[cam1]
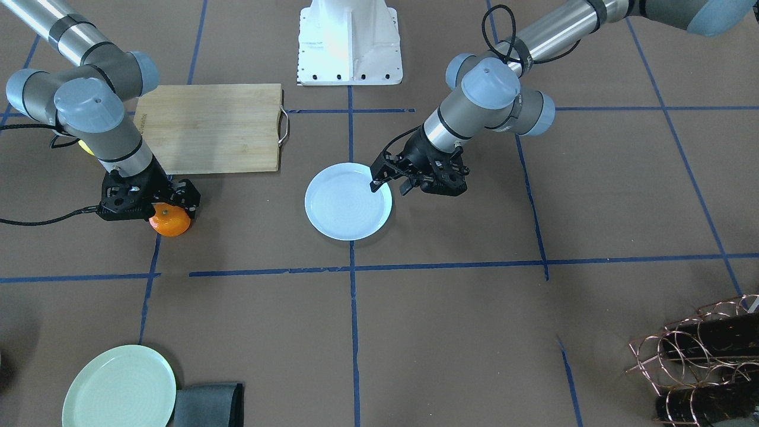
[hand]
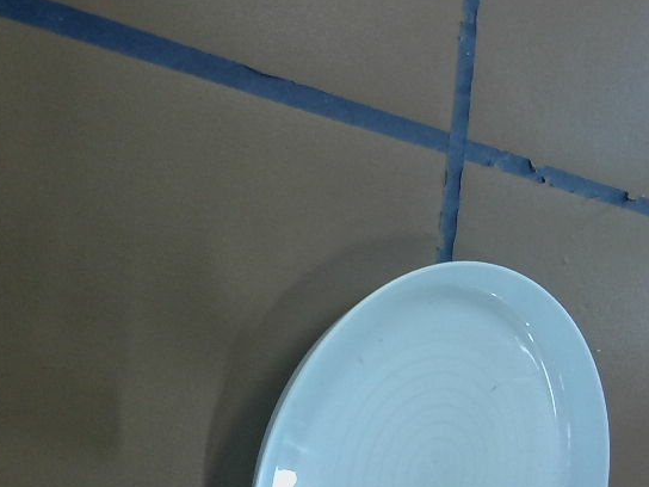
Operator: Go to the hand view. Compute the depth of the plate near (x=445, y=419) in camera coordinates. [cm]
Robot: 24.5 cm.
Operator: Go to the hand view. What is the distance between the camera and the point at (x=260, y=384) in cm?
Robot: 20.6 cm.
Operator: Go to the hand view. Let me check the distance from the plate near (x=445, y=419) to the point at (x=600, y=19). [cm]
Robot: 23.4 cm.
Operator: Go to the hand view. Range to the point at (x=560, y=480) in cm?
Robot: 27.7 cm.
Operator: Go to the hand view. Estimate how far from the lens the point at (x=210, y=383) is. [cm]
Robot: 19.7 cm.
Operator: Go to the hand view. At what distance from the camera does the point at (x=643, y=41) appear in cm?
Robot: 32.7 cm.
